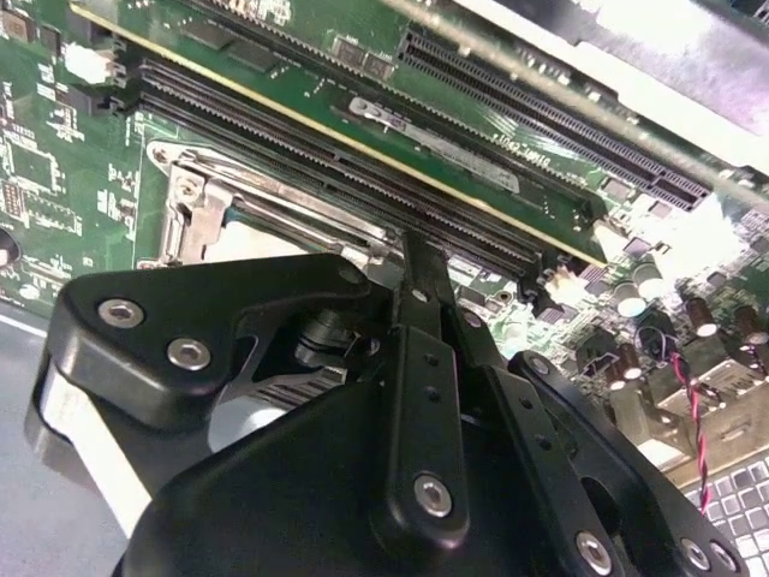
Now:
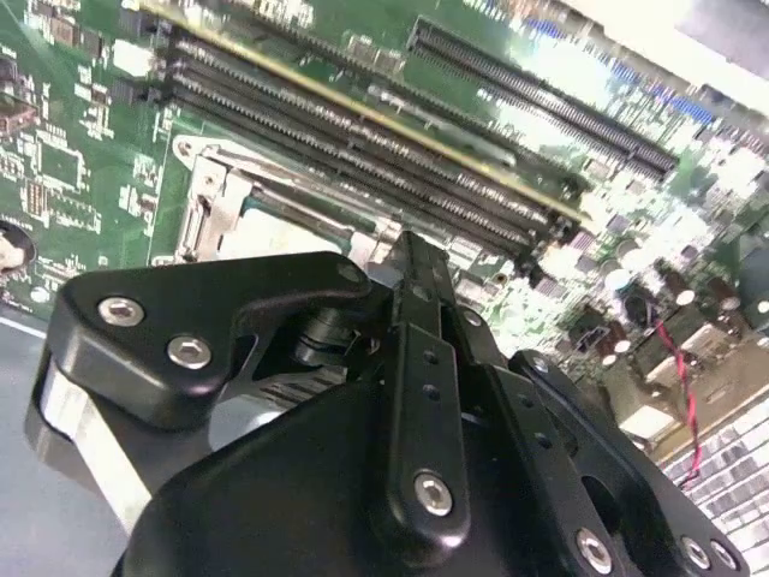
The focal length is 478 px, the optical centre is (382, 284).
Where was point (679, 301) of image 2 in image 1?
[699, 332]
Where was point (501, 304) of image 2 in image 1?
[504, 321]
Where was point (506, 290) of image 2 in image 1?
[510, 308]
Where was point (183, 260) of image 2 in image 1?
[168, 266]
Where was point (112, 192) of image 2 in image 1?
[89, 196]
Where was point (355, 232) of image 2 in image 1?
[345, 246]
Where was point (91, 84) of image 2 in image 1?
[54, 83]
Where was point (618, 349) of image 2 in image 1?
[628, 375]
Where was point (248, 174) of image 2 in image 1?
[228, 185]
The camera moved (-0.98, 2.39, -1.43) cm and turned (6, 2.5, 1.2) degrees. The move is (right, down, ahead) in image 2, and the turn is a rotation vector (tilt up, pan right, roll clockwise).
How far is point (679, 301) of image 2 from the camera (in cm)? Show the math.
Match in image 1: (699, 332)
Lens distortion: small
With the camera's turn undone = (699, 332) rotated by (-6, -2.5, -1.2) degrees = (676, 375)
Disparity in y = 375 - 301 = 74 px
Pixels from centre = 375 - 284 = 91 px
Depth = (focal length * move down - pixels from centre * move ahead) / disparity = (478 * 2.39 - 91 * (-1.43)) / 74 = (1142.42 - (-130.13)) / 74 = 1272.55 / 74 = 17.2 cm
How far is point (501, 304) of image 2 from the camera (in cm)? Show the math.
Match in image 1: (504, 321)
Lens distortion: small
With the camera's turn undone = (504, 321) rotated by (-6, -2.5, -1.2) degrees = (485, 369)
Disparity in y = 369 - 304 = 65 px
Pixels from centre = 369 - 284 = 85 px
Depth = (focal length * move down - pixels from centre * move ahead) / disparity = (478 * 2.39 - 85 * (-1.43)) / 65 = (1142.42 - (-121.55)) / 65 = 1263.97 / 65 = 19.4 cm
